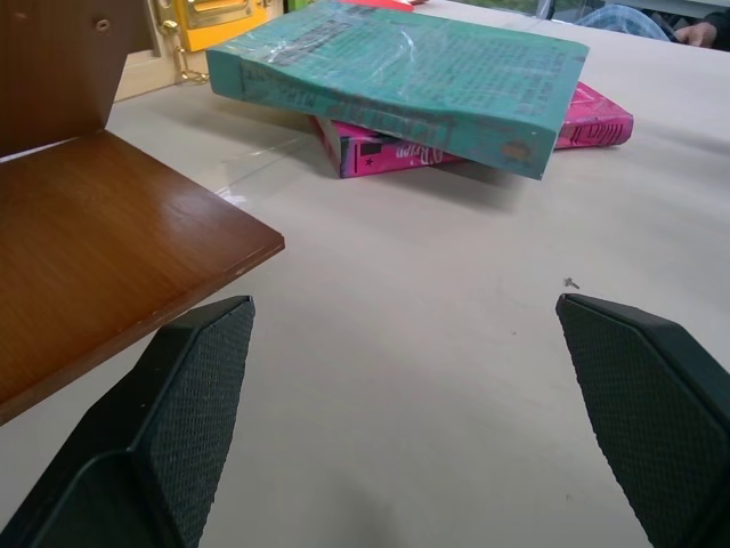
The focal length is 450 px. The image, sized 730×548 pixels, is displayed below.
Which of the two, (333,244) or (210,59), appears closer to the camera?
(333,244)

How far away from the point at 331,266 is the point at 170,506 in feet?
0.493

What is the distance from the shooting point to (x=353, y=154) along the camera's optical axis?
0.265 metres

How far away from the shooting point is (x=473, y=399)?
6.15 inches

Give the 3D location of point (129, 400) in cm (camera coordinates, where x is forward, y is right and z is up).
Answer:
(6.3, -3.3, -1.7)

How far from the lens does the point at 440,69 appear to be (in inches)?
11.70

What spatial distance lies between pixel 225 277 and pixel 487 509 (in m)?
0.132

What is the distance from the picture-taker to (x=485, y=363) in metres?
0.169

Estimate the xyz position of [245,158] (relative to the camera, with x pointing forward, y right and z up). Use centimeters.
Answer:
(28.3, -7.4, 7.4)

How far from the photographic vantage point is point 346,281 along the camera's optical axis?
0.201 m

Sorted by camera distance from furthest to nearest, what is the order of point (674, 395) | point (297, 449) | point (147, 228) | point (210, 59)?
point (210, 59), point (147, 228), point (297, 449), point (674, 395)

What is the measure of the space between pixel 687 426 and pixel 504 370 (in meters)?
0.106

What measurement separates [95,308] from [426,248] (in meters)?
0.145

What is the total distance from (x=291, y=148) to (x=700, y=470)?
0.906 feet

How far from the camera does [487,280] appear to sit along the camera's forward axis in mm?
206

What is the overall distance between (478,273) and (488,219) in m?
0.046

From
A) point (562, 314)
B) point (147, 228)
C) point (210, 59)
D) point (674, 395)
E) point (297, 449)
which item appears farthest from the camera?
point (210, 59)

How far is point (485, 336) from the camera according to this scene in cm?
18.0

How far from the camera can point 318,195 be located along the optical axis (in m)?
0.254

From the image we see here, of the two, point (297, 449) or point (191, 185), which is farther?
point (191, 185)

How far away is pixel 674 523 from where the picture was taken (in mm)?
64

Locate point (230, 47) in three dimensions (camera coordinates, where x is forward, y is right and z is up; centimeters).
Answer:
(30.2, -9.0, 15.5)
